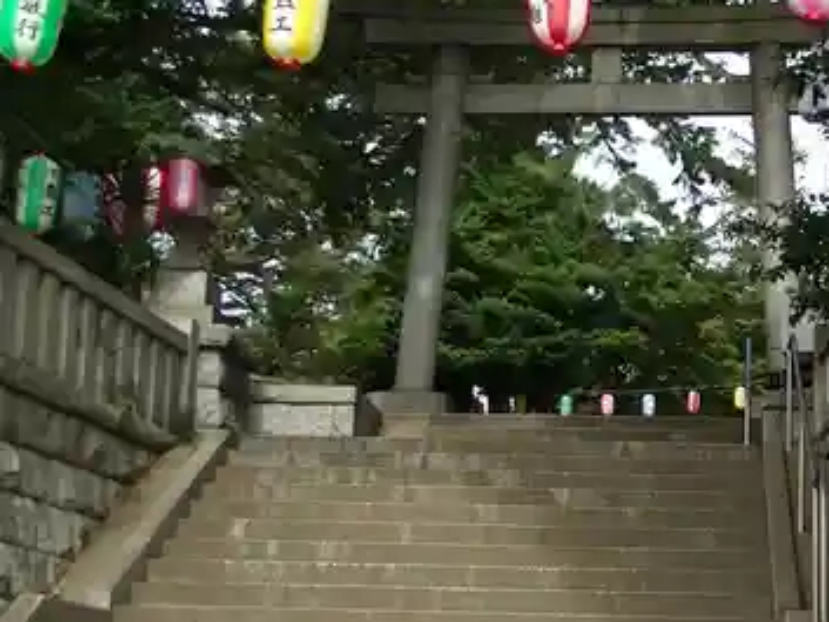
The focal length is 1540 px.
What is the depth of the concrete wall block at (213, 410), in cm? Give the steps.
Edges: (210, 387), (210, 428)
True span ~ 30.9 cm
Span in pixels = 428 - 387 = 41 px
Distance = focal length * true span / span in pixels = 1540 * 30.9 / 41 = 1160.6 cm
